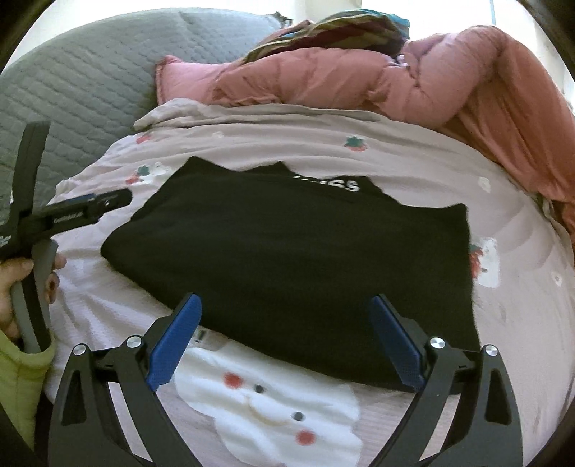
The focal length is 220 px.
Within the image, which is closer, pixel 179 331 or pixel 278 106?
pixel 179 331

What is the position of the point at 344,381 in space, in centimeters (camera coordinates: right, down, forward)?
(4.2, 10.4, 12.8)

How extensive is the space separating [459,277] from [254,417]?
0.21 m

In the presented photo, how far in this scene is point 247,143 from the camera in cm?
39.1

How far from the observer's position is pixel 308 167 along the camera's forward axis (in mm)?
330

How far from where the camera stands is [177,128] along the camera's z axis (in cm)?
52.4

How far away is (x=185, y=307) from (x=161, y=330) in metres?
0.02

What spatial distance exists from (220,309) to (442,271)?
0.20m

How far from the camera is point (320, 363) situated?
13.1cm

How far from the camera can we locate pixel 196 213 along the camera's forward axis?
23.8 centimetres

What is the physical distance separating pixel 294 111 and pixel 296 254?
41.5cm

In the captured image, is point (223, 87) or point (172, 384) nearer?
point (172, 384)

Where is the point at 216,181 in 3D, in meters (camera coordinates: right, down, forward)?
(-0.098, -0.077, 0.295)

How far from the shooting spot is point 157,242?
202mm

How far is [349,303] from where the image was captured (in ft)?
0.52

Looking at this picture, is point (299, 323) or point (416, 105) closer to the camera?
point (299, 323)

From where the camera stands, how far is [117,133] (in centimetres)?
53.4
